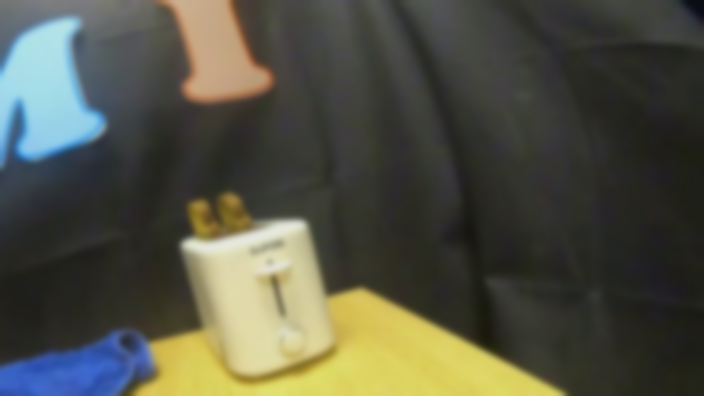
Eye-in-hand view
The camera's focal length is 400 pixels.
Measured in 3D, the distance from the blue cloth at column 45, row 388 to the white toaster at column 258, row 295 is 12.0 in.
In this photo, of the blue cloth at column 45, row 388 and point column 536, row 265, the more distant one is point column 536, row 265.
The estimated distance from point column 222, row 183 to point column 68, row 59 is 15.1 in.
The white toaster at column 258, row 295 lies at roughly 13.8 in from the camera.
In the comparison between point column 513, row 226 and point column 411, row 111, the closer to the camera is point column 513, row 226.
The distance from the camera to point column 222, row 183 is 24.3 in.
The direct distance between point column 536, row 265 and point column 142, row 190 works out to 23.5 in.
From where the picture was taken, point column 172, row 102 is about 23.3 in away.
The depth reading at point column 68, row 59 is 20.3 in.
